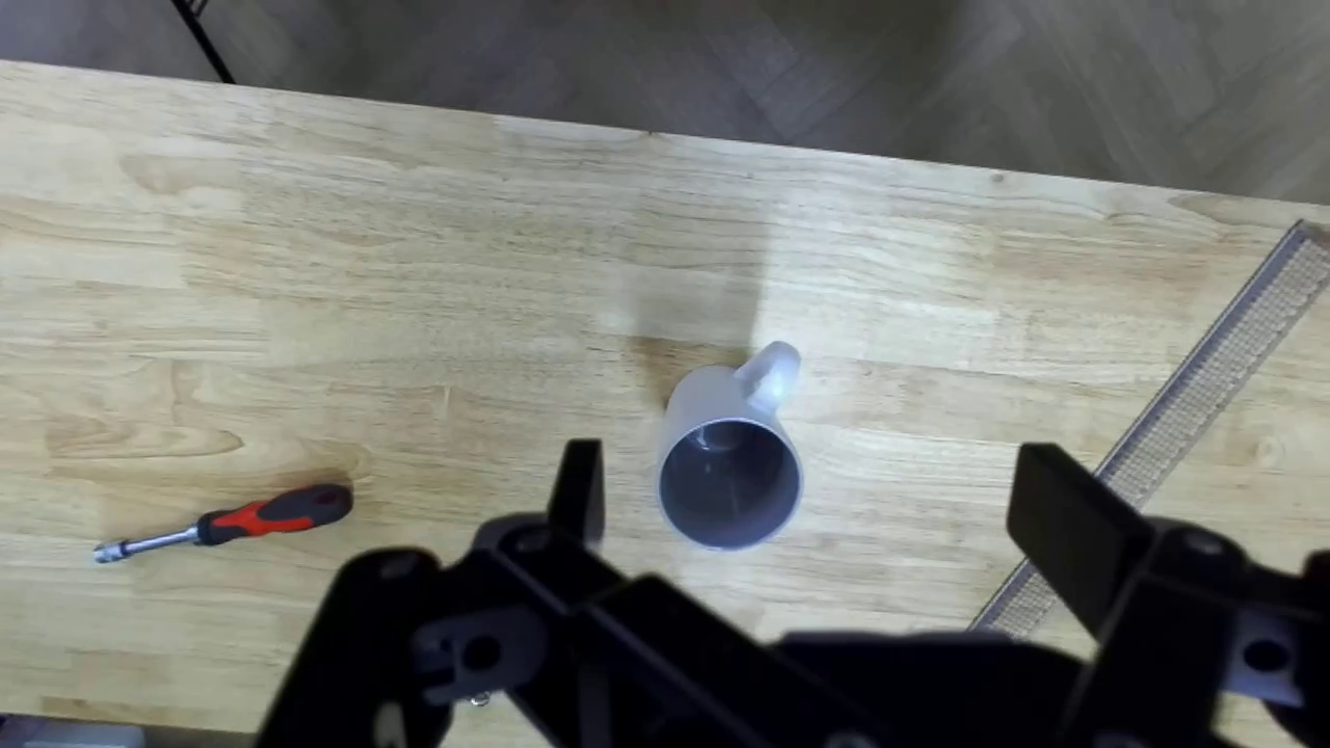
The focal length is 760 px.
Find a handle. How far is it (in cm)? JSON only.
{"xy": [769, 375], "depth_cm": 44.1}
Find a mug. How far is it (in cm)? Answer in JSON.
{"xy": [727, 465], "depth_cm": 53.9}
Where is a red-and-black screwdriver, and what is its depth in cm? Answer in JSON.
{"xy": [312, 507], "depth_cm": 54.5}
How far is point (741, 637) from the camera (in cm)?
8.8
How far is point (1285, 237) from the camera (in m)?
0.518
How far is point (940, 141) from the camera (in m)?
1.190
